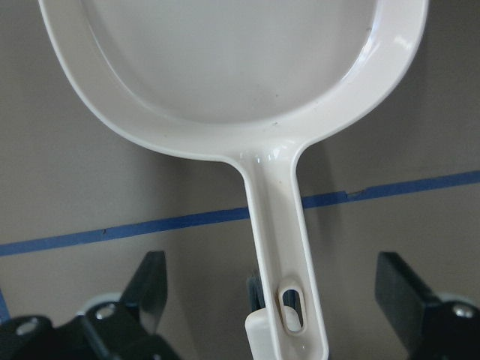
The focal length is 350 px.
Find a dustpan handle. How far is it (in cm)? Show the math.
Location: (268, 174)
Edge pixels: (257, 259), (310, 252)
Size in pixels = √((310 − 257)² + (259 − 252)²) = 53 px
Real size ≈ 3.2 cm
Depth = focal length × real size ÷ size in pixels = 350 × 3.2 ÷ 53 = 21.1 cm
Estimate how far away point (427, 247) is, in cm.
28.1
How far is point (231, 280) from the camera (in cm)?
27.9
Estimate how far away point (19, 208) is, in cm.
26.0
